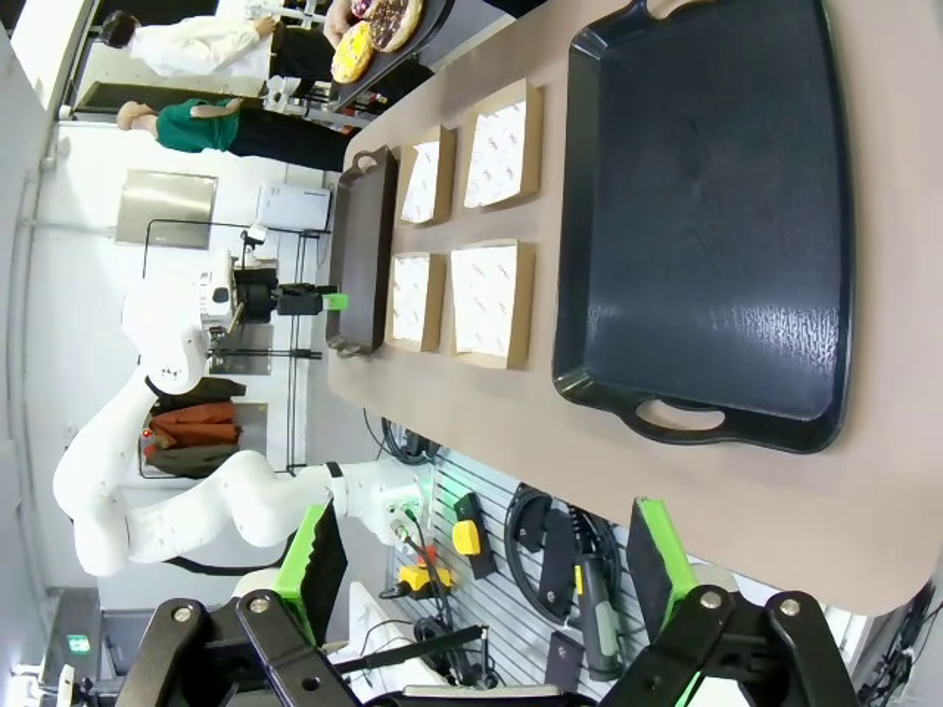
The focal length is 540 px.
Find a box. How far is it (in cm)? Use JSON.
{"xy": [492, 271], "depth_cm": 62.9}
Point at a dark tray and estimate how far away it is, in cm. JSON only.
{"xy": [709, 236], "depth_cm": 39.1}
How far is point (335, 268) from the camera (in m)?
1.148
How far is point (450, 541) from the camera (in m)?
1.003
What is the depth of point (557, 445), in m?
0.552
